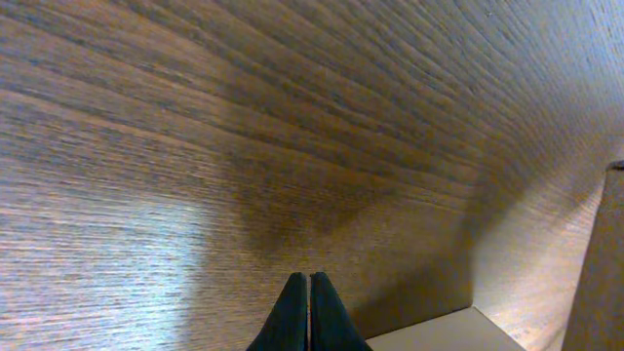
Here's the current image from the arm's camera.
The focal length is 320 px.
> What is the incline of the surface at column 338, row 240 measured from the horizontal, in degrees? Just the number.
0
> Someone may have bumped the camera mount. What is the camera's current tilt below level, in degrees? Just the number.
48
